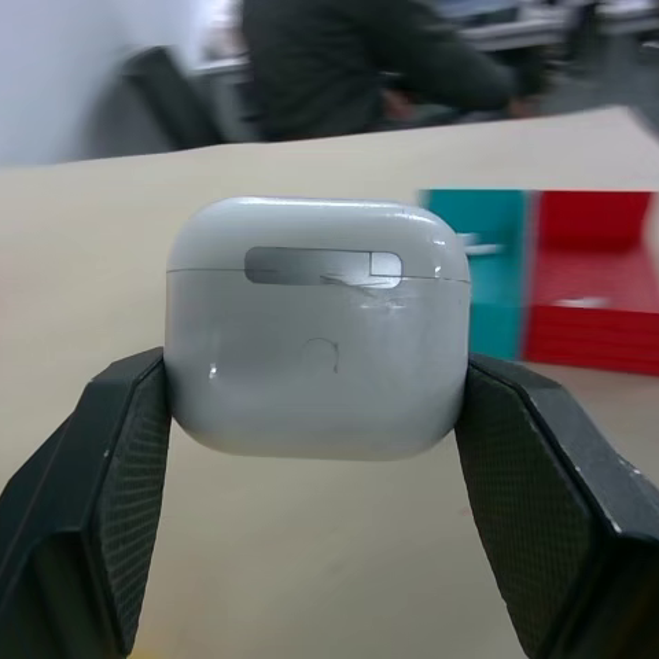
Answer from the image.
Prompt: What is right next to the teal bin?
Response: A red bin is right next to the teal bin.

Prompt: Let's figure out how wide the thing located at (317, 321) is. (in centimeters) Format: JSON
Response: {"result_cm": 5.2}

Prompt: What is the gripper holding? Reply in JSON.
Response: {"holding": "white earbud case"}

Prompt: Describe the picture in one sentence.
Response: A black gripper holds a glossy white earbud case above a pale tabletop, with teal and red bins and a person in dark clothing blurred in the background.

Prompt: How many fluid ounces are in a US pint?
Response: 16 US fluid ounces

